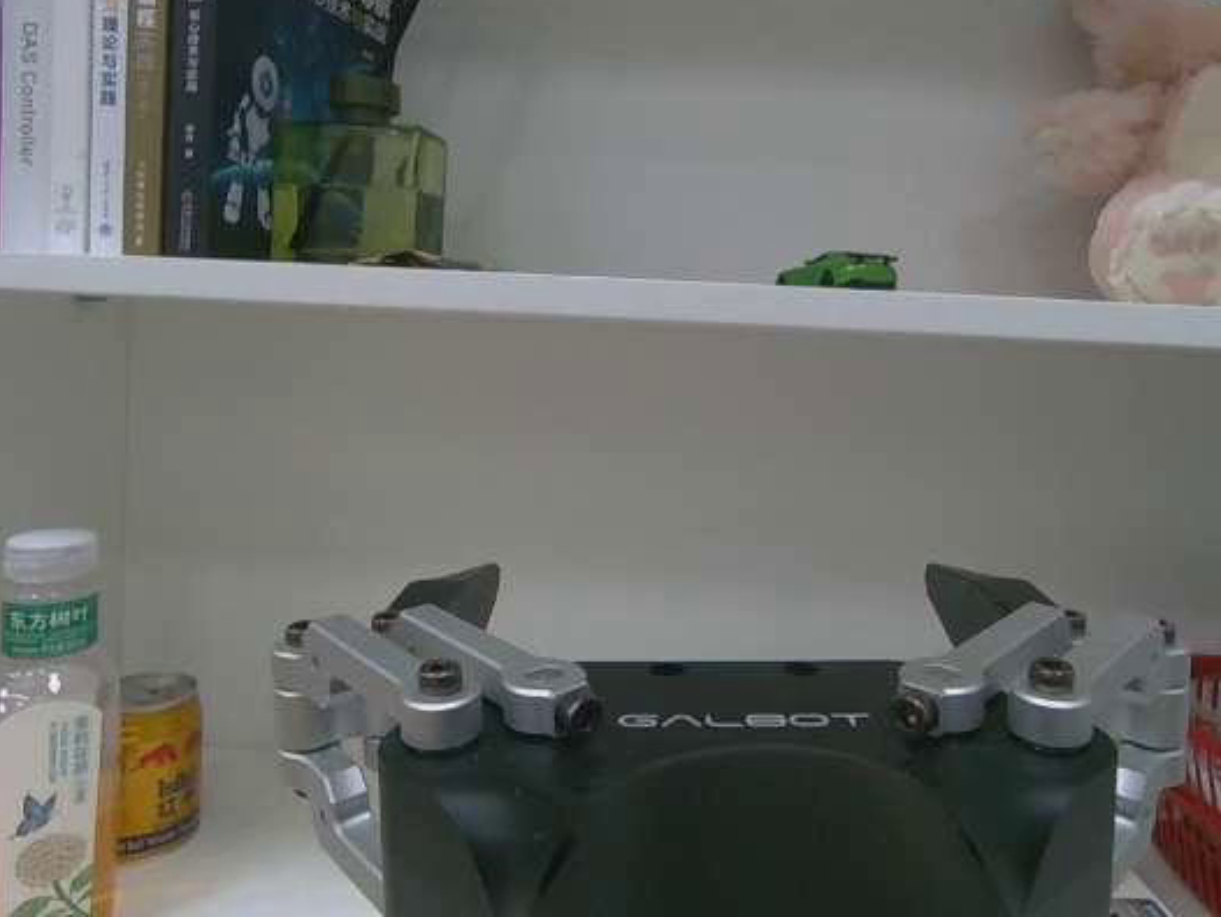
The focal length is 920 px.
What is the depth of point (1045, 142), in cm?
53.5
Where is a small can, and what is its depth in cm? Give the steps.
Location: (156, 762)
Opposite edges: (157, 849), (162, 675)
Apparent size = √((162 − 157)² + (849 − 675)²) = 174 px
Actual size ≈ 9.7 cm
Distance from the camera = focal length × actual size / apparent size = 920 × 9.7 / 174 = 51.3 cm
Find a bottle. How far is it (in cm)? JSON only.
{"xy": [45, 734], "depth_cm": 44.0}
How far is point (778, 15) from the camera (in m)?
0.633
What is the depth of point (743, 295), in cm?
40.6
